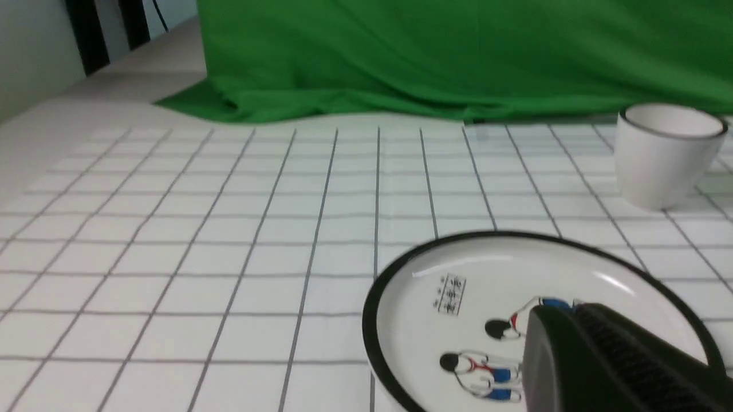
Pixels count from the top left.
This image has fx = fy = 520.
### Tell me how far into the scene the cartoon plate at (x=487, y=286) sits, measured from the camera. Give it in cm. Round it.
34

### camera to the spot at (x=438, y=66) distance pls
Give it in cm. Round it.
61

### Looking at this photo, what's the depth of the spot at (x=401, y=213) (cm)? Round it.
43

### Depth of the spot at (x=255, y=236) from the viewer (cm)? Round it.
40

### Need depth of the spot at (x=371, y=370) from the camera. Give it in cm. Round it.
28

